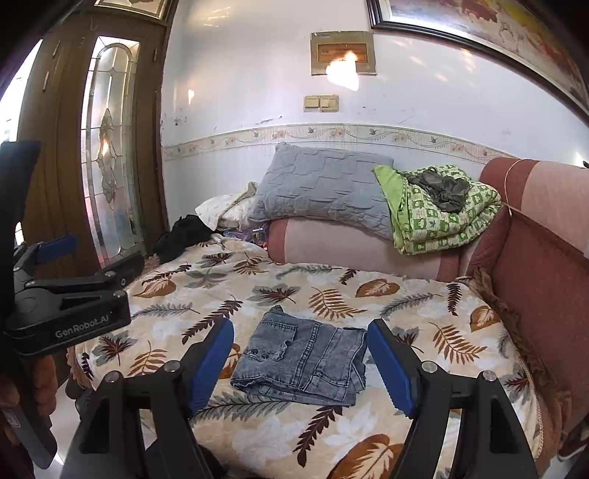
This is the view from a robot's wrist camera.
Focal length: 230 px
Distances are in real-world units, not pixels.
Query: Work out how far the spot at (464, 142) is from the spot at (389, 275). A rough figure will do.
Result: 78 cm
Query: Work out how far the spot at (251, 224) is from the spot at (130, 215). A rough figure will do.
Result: 83 cm
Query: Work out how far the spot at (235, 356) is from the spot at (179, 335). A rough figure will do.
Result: 17 cm
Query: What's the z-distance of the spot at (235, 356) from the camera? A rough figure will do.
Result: 46 cm
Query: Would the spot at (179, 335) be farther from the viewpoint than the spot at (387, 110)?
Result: no
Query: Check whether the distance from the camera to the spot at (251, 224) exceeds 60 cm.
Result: yes
